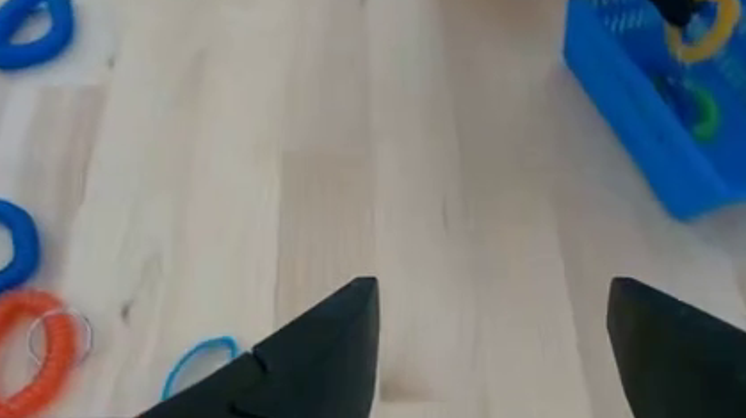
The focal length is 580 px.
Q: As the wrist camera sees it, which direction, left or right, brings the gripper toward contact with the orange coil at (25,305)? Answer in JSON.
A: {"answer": "left"}
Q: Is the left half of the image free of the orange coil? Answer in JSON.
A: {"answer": "no"}
